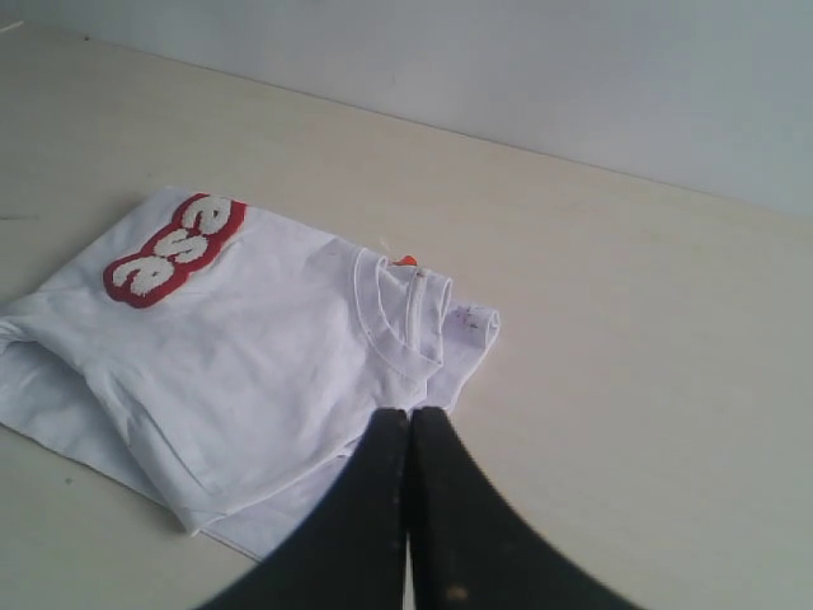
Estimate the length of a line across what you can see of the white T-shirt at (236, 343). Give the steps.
Real size ≈ 22.8 cm
Edges: (148, 495), (304, 227)
Size in the image = sqrt((304 - 148)^2 + (495 - 227)^2) = 310 px
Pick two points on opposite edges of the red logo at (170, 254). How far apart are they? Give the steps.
Real size ≈ 12.2 cm
Edges: (117, 300), (234, 200)
Size in the image = sqrt((234 - 117)^2 + (300 - 200)^2) = 154 px
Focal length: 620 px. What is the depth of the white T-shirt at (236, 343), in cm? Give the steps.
Distance = focal length * real size / size in the image = 620 * 22.8 / 310 = 45.6 cm
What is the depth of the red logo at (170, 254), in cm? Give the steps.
Distance = focal length * real size / size in the image = 620 * 12.2 / 154 = 49.1 cm
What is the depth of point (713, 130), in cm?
58.0
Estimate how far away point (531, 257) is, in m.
0.55
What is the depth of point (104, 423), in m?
0.41
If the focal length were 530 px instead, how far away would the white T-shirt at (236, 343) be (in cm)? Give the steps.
Distance = focal length * real size / size in the image = 530 * 22.8 / 310 = 39.0 cm
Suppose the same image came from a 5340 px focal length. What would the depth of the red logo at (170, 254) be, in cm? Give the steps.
Distance = focal length * real size / size in the image = 5340 * 12.2 / 154 = 423.0 cm
